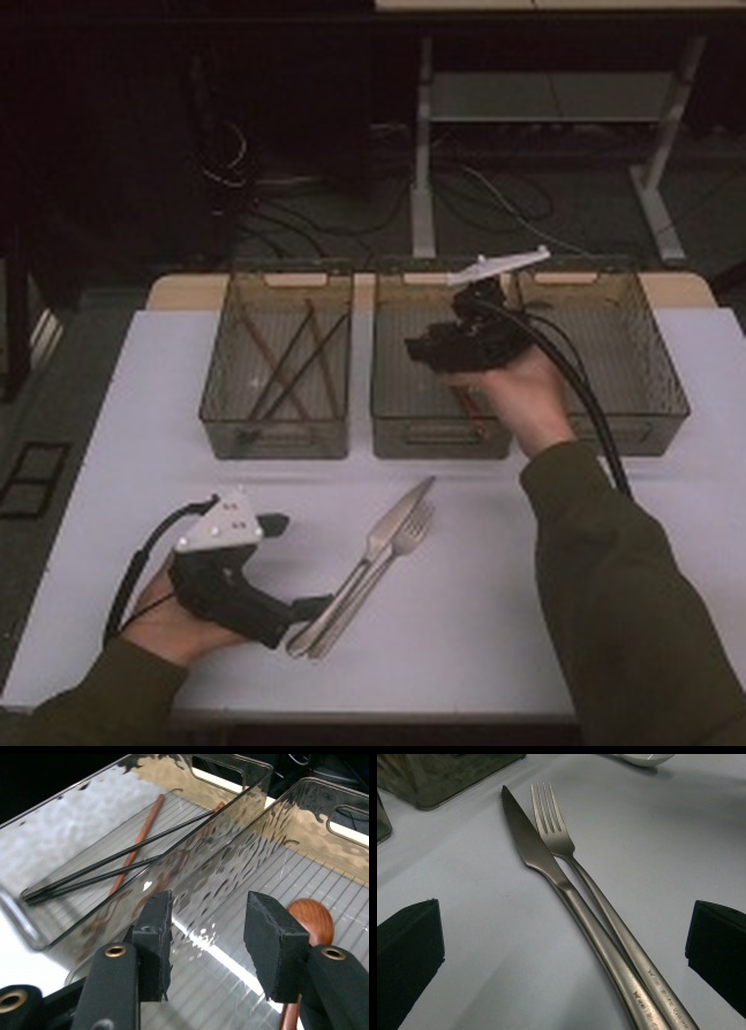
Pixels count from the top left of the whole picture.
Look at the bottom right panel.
distance from camera to the knife near <540, 857> - 6.9 inches
straight-line distance the desk near <671, 840> to the knife near <540, 857> - 4.8 inches
measured distance the spot at pixel <490, 824> to the spot at pixel <535, 846> - 1.8 inches
farther one between the spot at pixel <535, 846> and the desk near <671, 840> - the desk near <671, 840>
